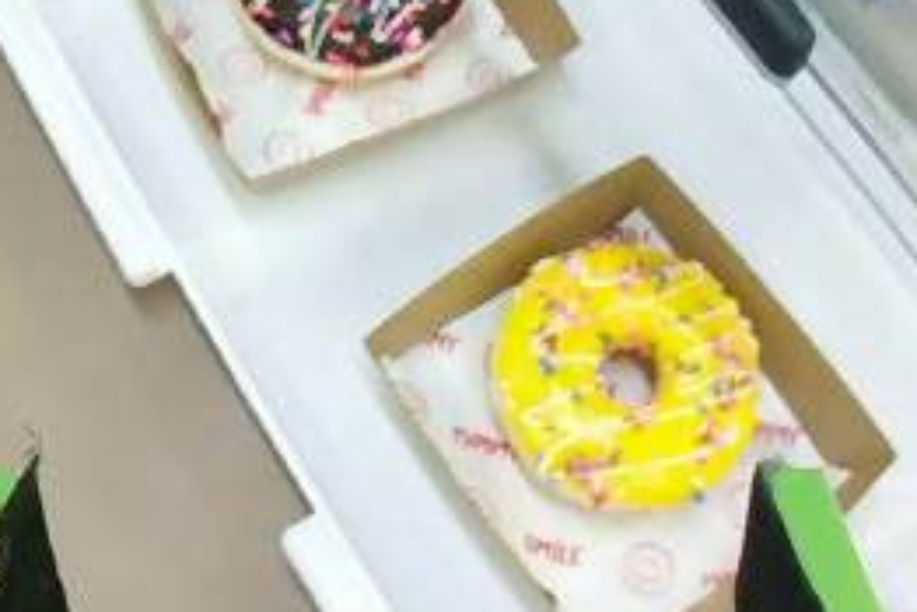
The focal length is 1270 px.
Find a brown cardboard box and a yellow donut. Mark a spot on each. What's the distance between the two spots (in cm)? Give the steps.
Brown cardboard box: at (638, 187), depth: about 45.4 cm
Yellow donut: at (600, 302), depth: about 41.7 cm
Offset in the image plane: about 4.3 cm
Depth offset = 45.4 - 41.7 = 3.7 cm
Straight-line distance = sqrt(offset in the image plane^2 + depth offset^2) = sqrt(4.3^2 + 3.7^2) = 5.7 cm
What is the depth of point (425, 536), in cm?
40.9
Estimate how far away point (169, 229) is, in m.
0.45
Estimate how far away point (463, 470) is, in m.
0.42
